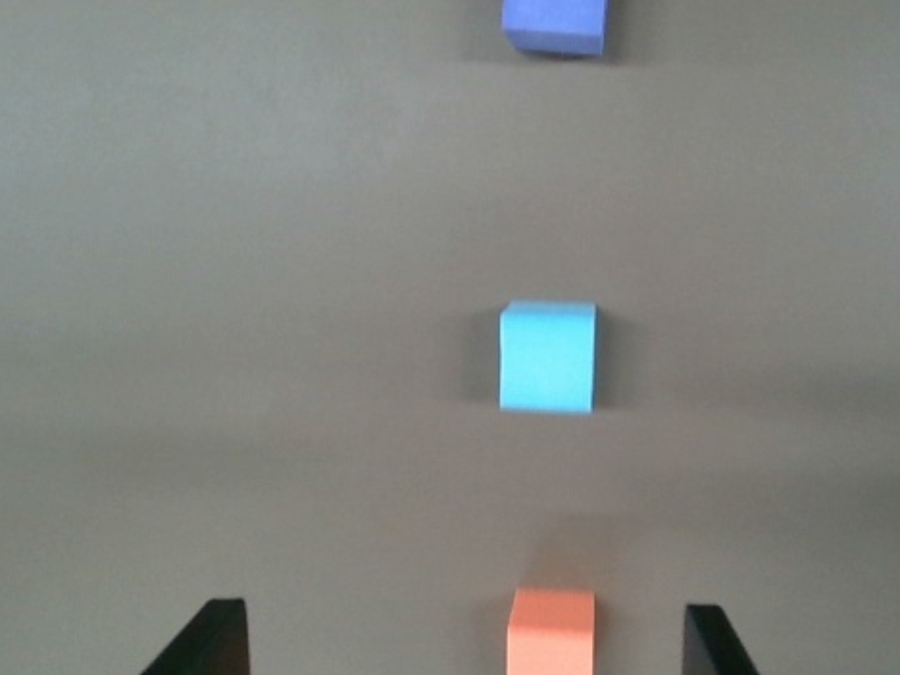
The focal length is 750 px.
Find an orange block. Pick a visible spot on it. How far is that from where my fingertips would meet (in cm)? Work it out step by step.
Where the fingertips would meet: pixel (473, 620), depth ~ 16.4 cm
Orange block: pixel (550, 652), depth ~ 51.4 cm
Forward = object depth - fingertip depth = 51.4 - 16.4 = 35.0 cm
Right of the fingertips ~ 3.1 cm
Down from the fingertips ~ 15.1 cm
Total distance = sqrt(forward**2 + right**2 + down**2) = sqrt(35.0**2 + 3.1**2 + 15.1**2) = 38.2 cm
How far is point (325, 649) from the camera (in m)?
0.601
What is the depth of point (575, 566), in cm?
56.4
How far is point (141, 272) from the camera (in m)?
0.553
